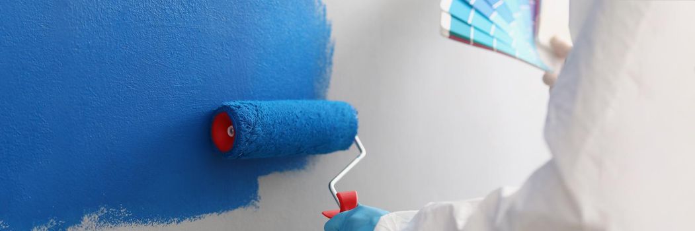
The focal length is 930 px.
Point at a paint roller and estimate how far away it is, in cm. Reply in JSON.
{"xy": [288, 134], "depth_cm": 112.7}
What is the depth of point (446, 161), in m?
1.498
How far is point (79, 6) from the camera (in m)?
1.039
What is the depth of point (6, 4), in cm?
99.2
